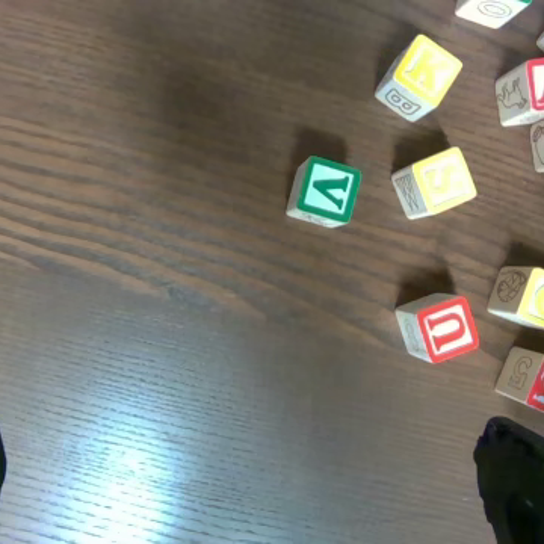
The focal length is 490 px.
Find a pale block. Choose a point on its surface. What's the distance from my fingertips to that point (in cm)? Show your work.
Where the fingertips would meet: at (231, 447), depth: about 9.5 cm
Pale block: at (325, 189), depth: about 26.3 cm
Forward = object depth - fingertip depth = 26.3 - 9.5 = 16.8 cm
Right of the fingertips: about 4.9 cm
Down from the fingertips: about -7.9 cm
Distance = sqrt(forward^2 + right^2 + down^2) = sqrt(16.8^2 + 4.9^2 + (-7.9)^2) = 19.2 cm
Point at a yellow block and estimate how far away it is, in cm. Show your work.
Position in the image: (429, 68)
Edge pixels: (404, 55), (449, 85)
Apparent size = sqrt((449 - 404)^2 + (85 - 55)^2) = 54 px
True size: about 3.0 cm
Distance from the camera = focal length * true size / apparent size = 490 * 3.0 / 54 = 27.2 cm
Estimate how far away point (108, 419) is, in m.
0.286
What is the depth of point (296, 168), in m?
0.292
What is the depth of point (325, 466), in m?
0.296
